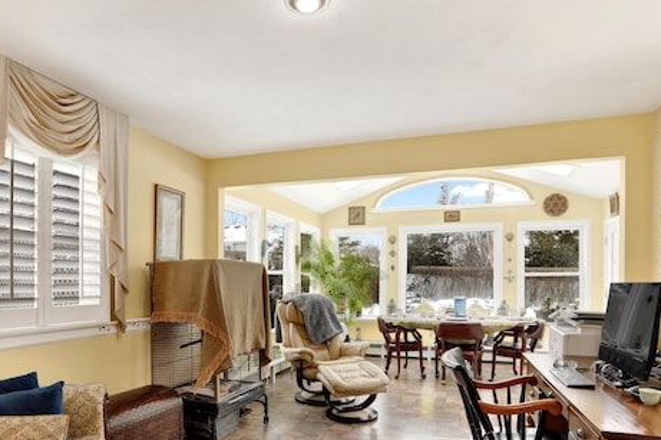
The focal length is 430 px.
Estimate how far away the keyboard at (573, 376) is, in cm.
237.8
